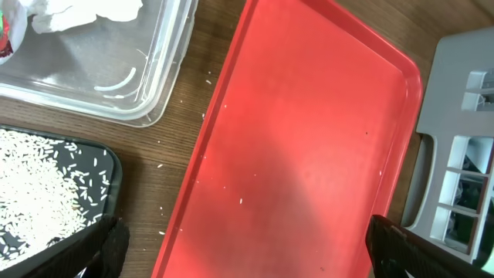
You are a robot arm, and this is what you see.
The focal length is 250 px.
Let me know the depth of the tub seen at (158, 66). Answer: 23.4 cm
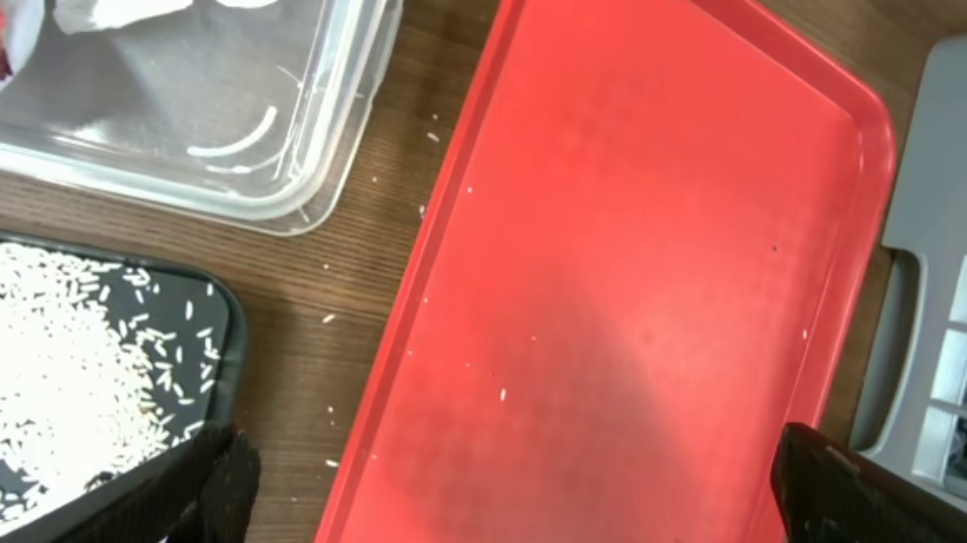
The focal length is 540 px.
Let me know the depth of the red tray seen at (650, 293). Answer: 31.6 cm
